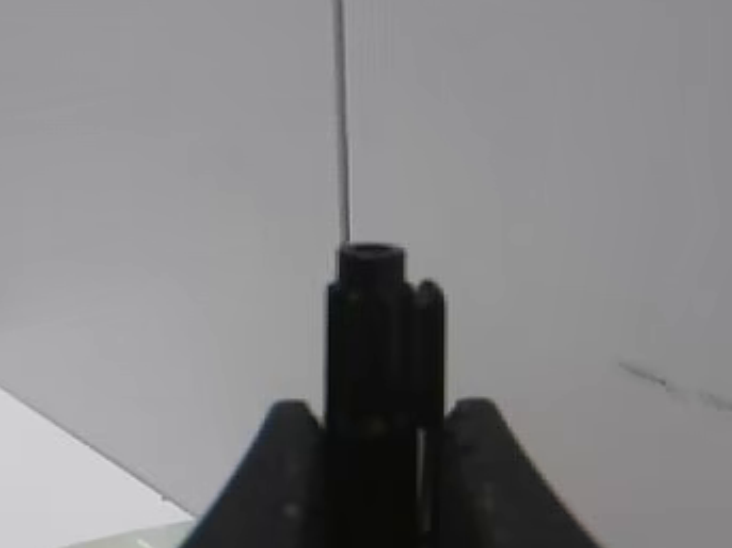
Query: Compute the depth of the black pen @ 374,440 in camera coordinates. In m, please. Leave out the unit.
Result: 0.112
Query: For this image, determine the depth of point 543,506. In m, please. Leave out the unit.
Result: 0.094
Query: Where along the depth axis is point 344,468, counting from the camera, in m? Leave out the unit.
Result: 0.113
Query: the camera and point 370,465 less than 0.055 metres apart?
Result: no
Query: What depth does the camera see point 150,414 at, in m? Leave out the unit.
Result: 0.542
